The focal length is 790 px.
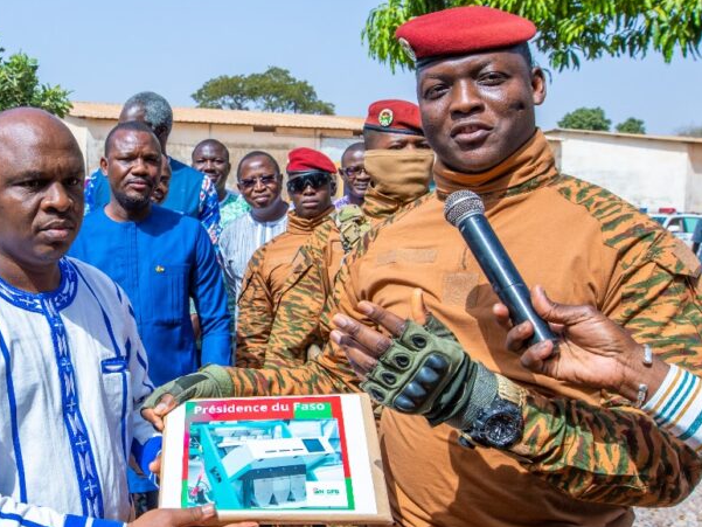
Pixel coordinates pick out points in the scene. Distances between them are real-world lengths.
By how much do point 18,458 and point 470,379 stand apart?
1.11 meters

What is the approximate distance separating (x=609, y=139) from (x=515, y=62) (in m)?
33.5

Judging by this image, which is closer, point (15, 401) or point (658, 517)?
point (15, 401)

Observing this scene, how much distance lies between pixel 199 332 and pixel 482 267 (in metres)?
3.34

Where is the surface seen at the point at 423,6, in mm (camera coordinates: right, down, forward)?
(1022, -3651, 11309)

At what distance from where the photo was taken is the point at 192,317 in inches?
193

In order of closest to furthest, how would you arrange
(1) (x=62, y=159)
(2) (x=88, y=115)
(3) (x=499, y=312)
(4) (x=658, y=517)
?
(3) (x=499, y=312) → (1) (x=62, y=159) → (4) (x=658, y=517) → (2) (x=88, y=115)

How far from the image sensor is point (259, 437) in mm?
1926

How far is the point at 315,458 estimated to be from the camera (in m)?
1.87

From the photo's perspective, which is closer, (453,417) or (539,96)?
(453,417)

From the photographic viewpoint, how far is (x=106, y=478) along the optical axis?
207 cm

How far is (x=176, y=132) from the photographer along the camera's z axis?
88.5 feet

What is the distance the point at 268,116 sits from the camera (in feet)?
109

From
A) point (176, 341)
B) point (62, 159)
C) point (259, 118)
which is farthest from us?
point (259, 118)

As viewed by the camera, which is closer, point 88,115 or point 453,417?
point 453,417

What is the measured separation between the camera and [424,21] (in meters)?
2.18

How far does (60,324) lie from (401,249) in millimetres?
978

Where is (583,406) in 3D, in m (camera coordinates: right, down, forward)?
(0.54, 0.33, 1.86)

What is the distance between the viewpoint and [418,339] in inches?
67.6

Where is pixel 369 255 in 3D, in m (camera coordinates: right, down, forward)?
(0.06, -0.02, 2.41)

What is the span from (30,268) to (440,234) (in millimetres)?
1136

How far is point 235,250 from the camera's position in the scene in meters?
6.06

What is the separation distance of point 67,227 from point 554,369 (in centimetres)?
127
